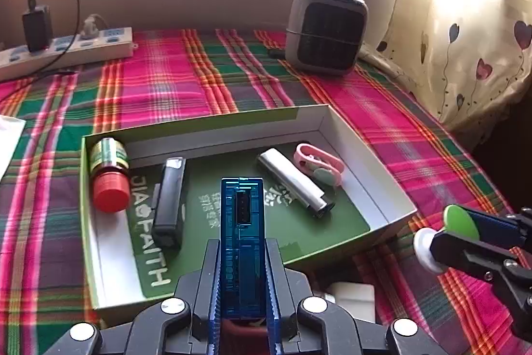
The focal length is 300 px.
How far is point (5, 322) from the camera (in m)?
0.136
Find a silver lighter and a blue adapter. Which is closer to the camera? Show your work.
Silver lighter: pixel (295, 184), depth: about 24.6 cm
Blue adapter: pixel (242, 244), depth: about 10.5 cm
Comparison: 10.5 < 24.6
Answer: blue adapter
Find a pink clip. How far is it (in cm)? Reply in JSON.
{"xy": [319, 164], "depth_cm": 25.7}
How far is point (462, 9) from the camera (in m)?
0.424
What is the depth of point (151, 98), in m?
0.322
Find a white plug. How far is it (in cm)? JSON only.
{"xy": [353, 297], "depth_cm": 17.1}
